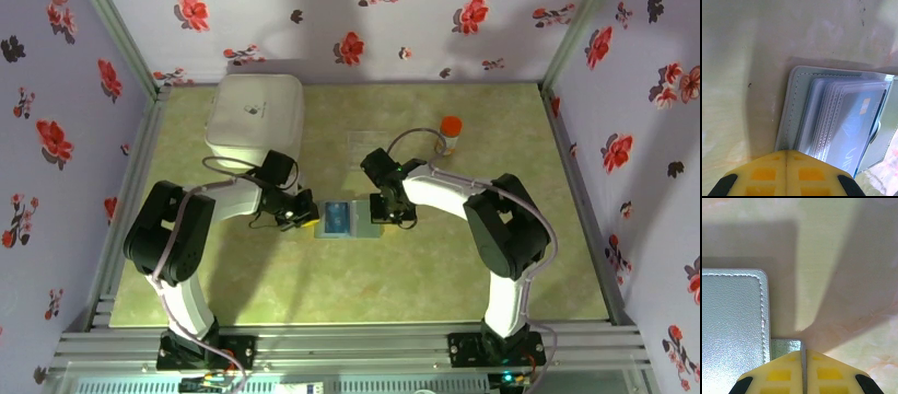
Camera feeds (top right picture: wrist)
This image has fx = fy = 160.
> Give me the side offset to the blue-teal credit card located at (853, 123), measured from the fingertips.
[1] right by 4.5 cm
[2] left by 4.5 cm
1
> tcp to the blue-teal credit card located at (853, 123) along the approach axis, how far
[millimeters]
17 mm
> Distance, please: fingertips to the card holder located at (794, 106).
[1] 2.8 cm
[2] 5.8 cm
1
